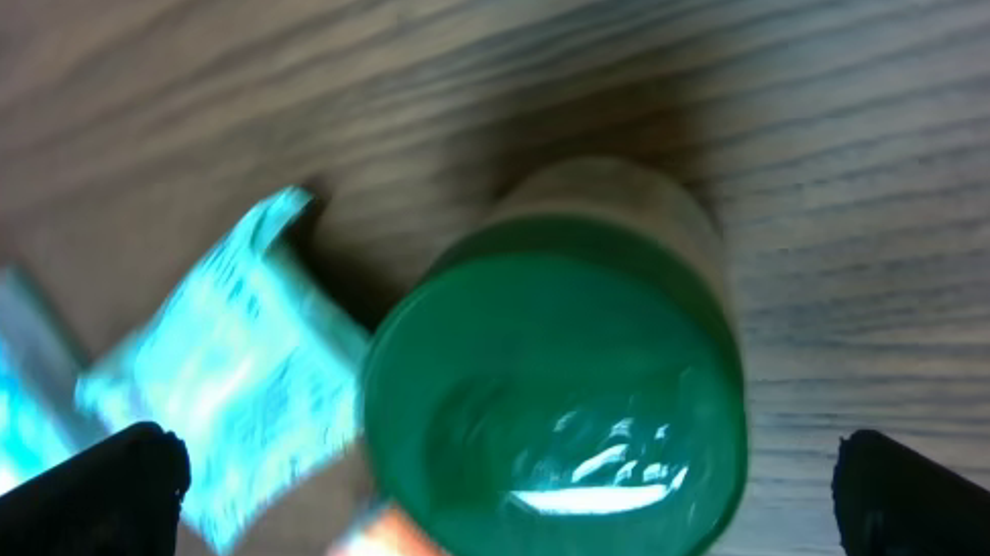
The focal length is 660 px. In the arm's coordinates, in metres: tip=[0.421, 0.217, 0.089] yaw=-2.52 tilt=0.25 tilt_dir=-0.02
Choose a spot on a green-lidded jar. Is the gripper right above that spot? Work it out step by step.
Green-lidded jar: pixel (557, 434)
Spot straight below the gripper: (525, 450)
Offset right in the picture ≈ 0.005 m
Offset up in the picture ≈ 0.003 m
Picture right, in the arm's axes = (cos(yaw), sin(yaw)) = (cos(-2.52), sin(-2.52)) = (-0.813, -0.582)
Picture up, in the arm's axes = (-sin(yaw), cos(yaw)) = (0.582, -0.813)
Move = offset right × picture right + offset up × picture up = 0.005 × (-0.813, -0.582) + 0.003 × (0.582, -0.813) = (-0.002, -0.005) m
Goal = tip + move = (0.421, 0.217) + (-0.002, -0.005) = (0.419, 0.212) m
Distance to move = √((-0.002)² + (-0.005)²) = 0.005 m
Lined up (within 0.02 m)? 0.005 < 0.02, so yes
